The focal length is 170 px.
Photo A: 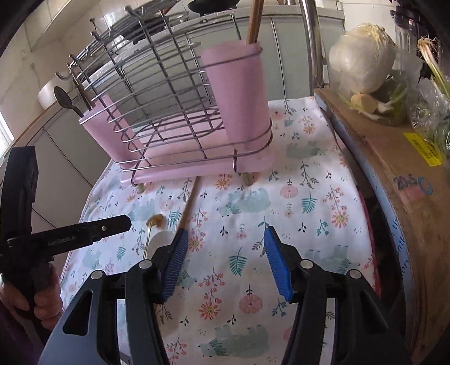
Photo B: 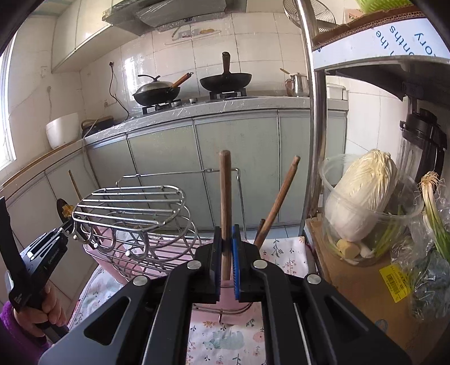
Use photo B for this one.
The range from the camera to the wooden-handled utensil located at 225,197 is 108mm.
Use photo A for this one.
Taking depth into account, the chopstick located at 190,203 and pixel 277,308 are 171mm apart.
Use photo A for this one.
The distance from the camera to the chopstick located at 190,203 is 235mm.
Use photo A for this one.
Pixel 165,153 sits 263mm from the camera.
